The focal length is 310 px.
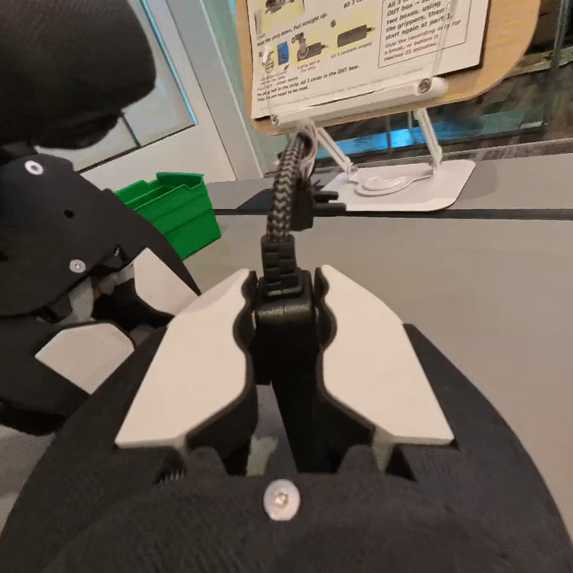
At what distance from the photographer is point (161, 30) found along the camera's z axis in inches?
111.84

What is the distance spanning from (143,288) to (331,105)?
31.9 cm

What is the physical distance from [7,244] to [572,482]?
0.856 feet

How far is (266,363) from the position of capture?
0.411 ft

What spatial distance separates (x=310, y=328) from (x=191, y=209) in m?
0.401

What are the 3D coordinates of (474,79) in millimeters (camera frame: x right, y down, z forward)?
(174, -191, 282)

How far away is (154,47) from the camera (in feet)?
9.485

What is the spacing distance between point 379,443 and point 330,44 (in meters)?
0.426

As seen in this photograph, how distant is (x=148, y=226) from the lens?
16.0 cm

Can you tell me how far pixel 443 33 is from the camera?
28.3 cm

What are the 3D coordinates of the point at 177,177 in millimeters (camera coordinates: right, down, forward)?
(-195, -195, 544)

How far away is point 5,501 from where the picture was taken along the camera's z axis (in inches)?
9.09

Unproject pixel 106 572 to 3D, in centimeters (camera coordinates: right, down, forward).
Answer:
(-2.5, 4.0, 4.3)

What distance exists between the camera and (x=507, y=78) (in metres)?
3.811

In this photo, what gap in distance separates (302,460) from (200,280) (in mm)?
312

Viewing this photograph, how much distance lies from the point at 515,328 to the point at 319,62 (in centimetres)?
35.4

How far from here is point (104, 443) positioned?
63 millimetres

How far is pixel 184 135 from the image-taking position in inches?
124.32
